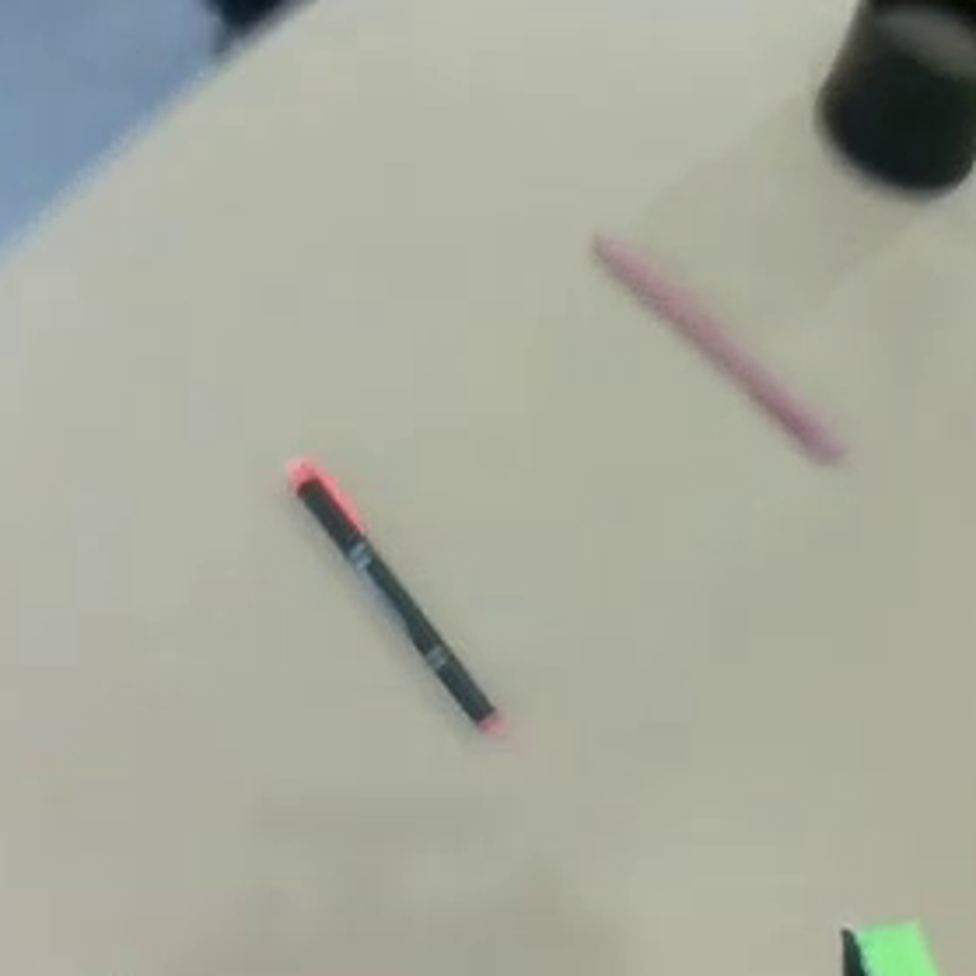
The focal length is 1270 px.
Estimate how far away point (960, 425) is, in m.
0.525
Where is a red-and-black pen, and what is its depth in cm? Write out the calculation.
Pixel: (309, 484)
Endpoints: (293, 461), (497, 732)
Span in the image = sqrt((497 - 293)^2 + (732 - 461)^2) = 339 px
Real span ≈ 13.8 cm
Depth = focal length * real span / span in the image = 1270 * 13.8 / 339 = 51.7 cm
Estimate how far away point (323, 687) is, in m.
0.506
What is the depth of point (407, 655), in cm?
50.7
